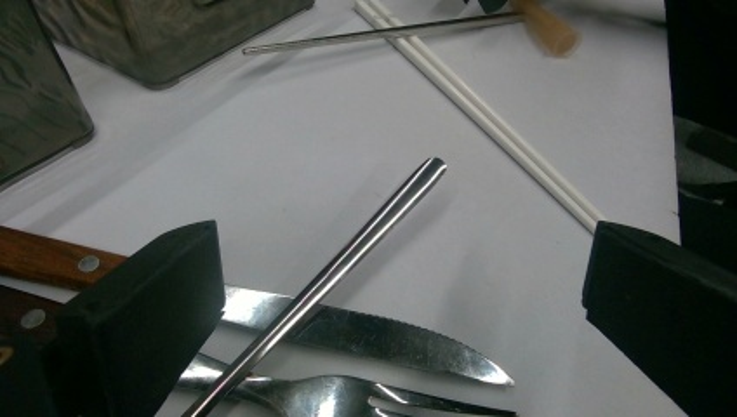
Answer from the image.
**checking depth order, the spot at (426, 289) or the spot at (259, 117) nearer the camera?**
spot at (426, 289)

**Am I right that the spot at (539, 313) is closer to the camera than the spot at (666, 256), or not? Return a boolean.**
False

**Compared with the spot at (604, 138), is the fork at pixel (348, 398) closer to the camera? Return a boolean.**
True

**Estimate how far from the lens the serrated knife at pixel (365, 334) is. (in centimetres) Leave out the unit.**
12.8

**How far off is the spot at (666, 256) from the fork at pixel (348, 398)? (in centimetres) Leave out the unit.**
9.1

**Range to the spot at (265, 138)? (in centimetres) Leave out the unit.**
18.7

